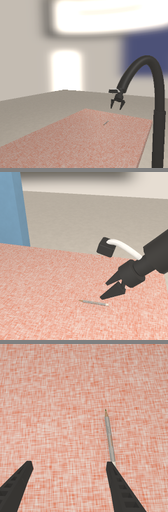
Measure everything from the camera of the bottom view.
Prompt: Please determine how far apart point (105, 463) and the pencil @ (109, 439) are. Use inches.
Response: roughly 1.5 inches

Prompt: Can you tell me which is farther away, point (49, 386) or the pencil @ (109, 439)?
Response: point (49, 386)

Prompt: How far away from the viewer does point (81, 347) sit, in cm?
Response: roughly 25.4 centimetres

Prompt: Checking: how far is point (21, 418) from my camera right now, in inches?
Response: roughly 8.7 inches

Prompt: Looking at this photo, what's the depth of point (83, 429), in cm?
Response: roughly 21.4 centimetres

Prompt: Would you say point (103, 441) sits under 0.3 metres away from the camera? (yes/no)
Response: yes

